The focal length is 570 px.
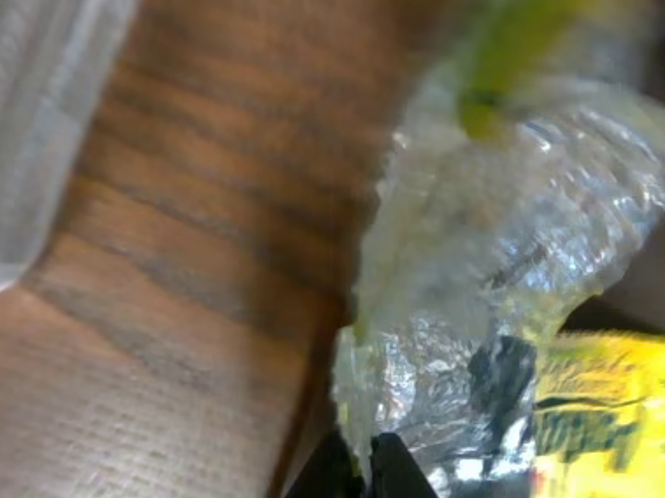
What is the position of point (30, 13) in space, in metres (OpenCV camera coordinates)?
(-0.048, -0.038, 0.093)

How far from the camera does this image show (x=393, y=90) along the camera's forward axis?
0.483 feet

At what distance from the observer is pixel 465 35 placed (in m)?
0.148

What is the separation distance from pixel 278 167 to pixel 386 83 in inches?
1.40

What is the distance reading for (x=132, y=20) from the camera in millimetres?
142

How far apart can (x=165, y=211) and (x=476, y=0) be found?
9.7cm

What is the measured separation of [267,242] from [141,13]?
0.065m

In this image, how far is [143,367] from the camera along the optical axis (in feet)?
0.458

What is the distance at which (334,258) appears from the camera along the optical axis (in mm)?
144

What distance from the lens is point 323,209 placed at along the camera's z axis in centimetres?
14.4

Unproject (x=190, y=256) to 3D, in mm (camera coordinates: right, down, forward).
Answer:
(-35, 2, 142)

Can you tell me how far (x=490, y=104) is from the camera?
142mm

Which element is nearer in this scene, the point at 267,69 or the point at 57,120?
the point at 57,120

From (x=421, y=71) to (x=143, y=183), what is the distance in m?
0.076

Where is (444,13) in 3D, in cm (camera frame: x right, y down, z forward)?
(3.0, -6.2, 14.9)

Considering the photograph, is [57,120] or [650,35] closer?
[57,120]

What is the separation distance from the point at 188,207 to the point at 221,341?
0.034 meters

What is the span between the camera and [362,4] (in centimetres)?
14.8

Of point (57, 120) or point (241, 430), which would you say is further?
point (241, 430)

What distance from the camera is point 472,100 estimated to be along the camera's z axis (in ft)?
0.466
